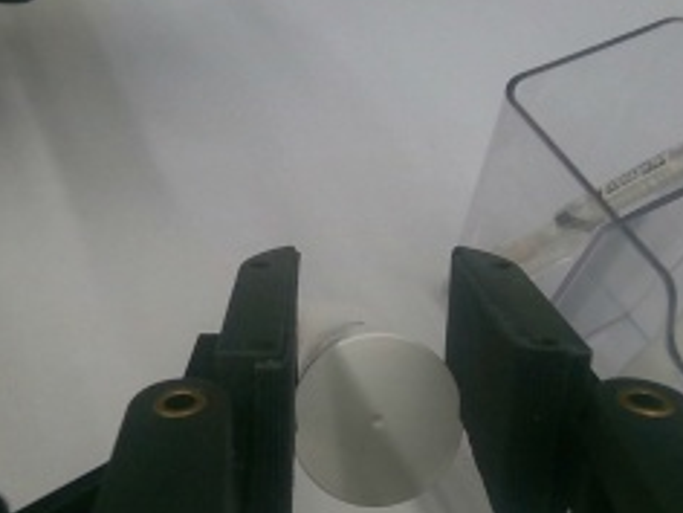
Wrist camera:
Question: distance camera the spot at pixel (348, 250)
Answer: 25.0cm

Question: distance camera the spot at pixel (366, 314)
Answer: 23.6cm

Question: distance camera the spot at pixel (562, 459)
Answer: 7.1cm

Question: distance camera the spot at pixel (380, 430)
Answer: 8.2cm

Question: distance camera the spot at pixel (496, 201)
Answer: 18.0cm

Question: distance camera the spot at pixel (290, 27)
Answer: 31.5cm

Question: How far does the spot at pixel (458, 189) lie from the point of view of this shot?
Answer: 26.8cm

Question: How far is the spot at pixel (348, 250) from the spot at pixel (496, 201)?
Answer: 8.2cm

